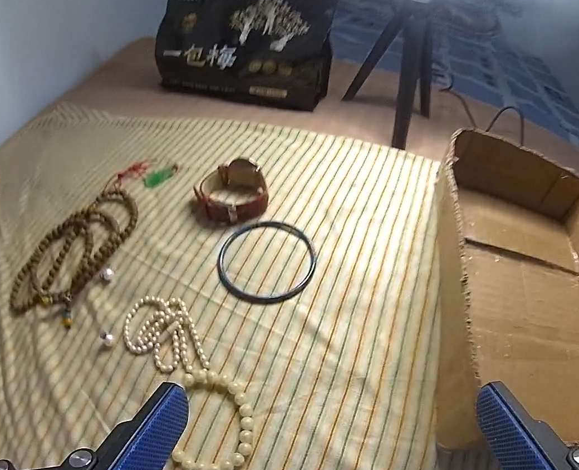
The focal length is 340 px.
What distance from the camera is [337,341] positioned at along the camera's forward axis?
0.671 feet

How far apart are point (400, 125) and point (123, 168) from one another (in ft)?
0.968

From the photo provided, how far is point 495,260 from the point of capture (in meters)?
0.246

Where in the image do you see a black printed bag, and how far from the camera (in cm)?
(245, 49), 37.4 cm

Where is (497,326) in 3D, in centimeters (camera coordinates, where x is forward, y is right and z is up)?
(20.5, 14.8, -6.2)

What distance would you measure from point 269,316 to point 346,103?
321mm

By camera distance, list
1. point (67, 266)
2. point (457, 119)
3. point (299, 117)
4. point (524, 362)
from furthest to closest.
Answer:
point (457, 119)
point (299, 117)
point (67, 266)
point (524, 362)

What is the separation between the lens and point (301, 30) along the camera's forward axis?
13.79 inches

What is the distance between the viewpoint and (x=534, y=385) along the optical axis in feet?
0.565

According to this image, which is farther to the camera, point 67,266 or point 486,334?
point 67,266

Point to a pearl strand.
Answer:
(161, 327)

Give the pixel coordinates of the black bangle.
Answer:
(266,262)

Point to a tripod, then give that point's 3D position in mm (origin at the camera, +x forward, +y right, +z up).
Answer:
[406, 66], at (322, 118, 186)

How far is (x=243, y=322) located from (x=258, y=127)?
0.227m

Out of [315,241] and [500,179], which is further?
[500,179]

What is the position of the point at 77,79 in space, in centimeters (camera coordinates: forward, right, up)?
(50.0, -39.8, 30.0)

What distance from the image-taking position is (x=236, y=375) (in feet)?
0.625

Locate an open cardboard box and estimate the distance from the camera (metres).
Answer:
(551,305), 0.218 metres

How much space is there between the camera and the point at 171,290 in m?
0.228

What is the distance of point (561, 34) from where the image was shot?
96.1cm

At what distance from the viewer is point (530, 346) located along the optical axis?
0.193 metres

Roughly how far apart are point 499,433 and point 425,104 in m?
0.432

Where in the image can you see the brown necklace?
(72, 250)
